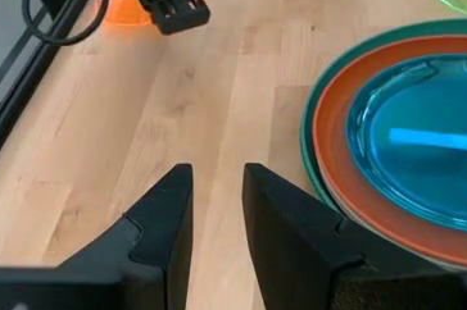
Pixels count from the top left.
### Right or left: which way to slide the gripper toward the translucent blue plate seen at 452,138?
Hmm, right.

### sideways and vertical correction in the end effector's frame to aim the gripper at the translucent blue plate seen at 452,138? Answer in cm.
It's 20.0 cm right and 6.9 cm down.

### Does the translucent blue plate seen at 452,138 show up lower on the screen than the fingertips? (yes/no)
No.

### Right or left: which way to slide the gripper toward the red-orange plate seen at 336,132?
Hmm, right.

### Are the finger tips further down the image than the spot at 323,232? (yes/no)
No.

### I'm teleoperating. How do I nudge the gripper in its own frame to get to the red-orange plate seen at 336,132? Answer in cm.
Move the gripper 11.6 cm right, 7.0 cm down and 21.3 cm forward.

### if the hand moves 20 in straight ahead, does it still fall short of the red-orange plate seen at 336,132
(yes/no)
no

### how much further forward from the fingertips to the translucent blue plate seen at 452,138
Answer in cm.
Something like 19.8 cm.

